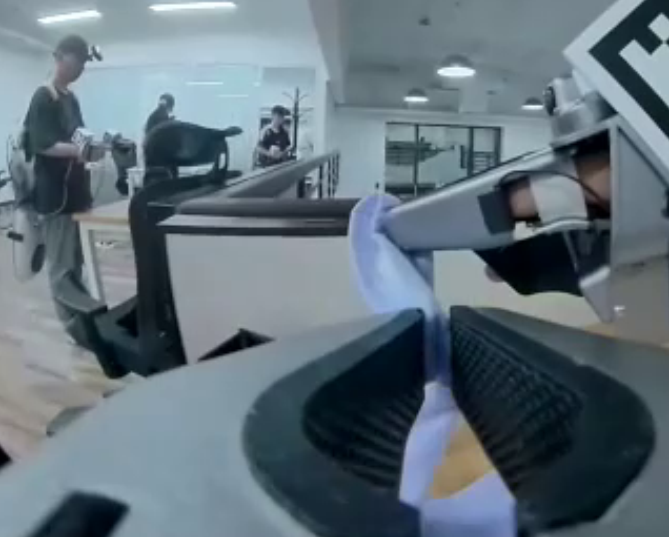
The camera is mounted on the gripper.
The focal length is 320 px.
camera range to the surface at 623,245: 8.7 cm
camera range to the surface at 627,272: 10.1 cm
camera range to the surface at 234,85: 436.0 cm
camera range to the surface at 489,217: 11.6 cm
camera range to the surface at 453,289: 51.7 cm
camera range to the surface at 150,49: 414.4 cm
